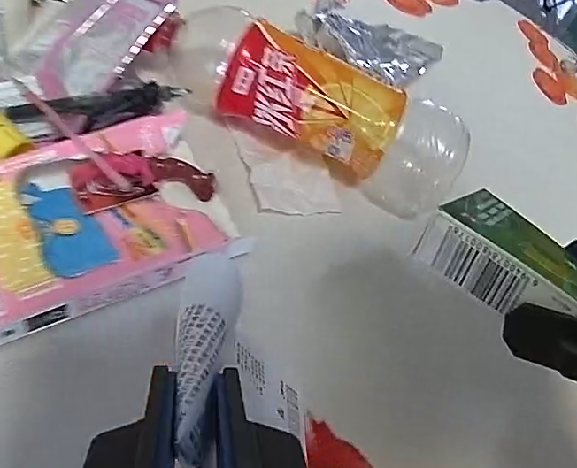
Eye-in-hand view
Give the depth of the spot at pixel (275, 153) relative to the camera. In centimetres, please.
approximately 33.4 centimetres
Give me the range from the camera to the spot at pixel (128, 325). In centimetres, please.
approximately 25.0 centimetres
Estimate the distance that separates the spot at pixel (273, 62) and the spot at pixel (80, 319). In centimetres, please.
approximately 17.3 centimetres
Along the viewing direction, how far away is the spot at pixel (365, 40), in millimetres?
approximately 431 millimetres
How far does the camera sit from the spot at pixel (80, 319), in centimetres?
approximately 24.3 centimetres
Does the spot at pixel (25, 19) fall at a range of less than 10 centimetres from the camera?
no
